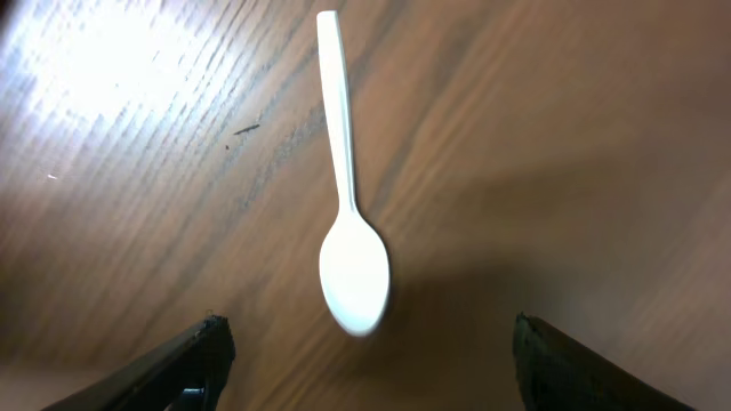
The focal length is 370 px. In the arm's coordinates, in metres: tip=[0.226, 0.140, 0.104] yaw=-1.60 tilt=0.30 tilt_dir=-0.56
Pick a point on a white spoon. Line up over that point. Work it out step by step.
White spoon: at (354, 258)
Spot straight below the gripper: (334, 229)
Gap right in the picture ≈ 0.011 m
Gap up in the picture ≈ -0.016 m
Picture right, in the arm's axes = (cos(yaw), sin(yaw)) = (cos(-1.60), sin(-1.60)) = (-0.029, -1.000)
Picture up, in the arm's axes = (-sin(yaw), cos(yaw)) = (1.000, -0.029)
Move = gap right × picture right + gap up × picture up = 0.011 × (-0.029, -1.000) + (-0.016) × (1.000, -0.029) = (-0.016, -0.011) m
Goal = tip + move = (0.226, 0.140) + (-0.016, -0.011) = (0.210, 0.129) m
Distance to move = √((-0.016)² + (-0.011)²) = 0.019 m
Lined up to begin with (within 0.02 m)? 0.019 < 0.02, so yes
